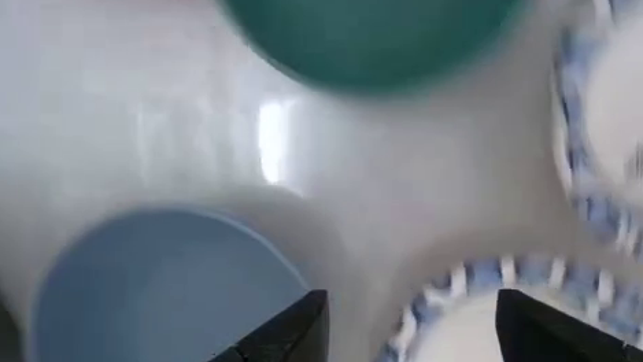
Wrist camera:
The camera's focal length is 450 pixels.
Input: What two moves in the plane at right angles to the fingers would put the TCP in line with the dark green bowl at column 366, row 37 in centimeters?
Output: Left: 1.4cm, up: 7.3cm.
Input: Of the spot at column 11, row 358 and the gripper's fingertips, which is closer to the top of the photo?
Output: The gripper's fingertips.
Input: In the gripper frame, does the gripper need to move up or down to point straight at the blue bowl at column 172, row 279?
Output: Down.
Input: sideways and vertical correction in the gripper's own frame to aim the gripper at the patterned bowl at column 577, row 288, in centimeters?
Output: Right: 11.4cm, down: 6.7cm.
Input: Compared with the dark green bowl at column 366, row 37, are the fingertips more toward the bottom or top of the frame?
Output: Bottom.
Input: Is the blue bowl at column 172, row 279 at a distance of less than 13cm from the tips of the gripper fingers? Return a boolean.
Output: False
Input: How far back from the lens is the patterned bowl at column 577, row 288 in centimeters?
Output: 26.8cm.
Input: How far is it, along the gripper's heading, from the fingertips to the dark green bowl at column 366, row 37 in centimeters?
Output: 15.3cm.
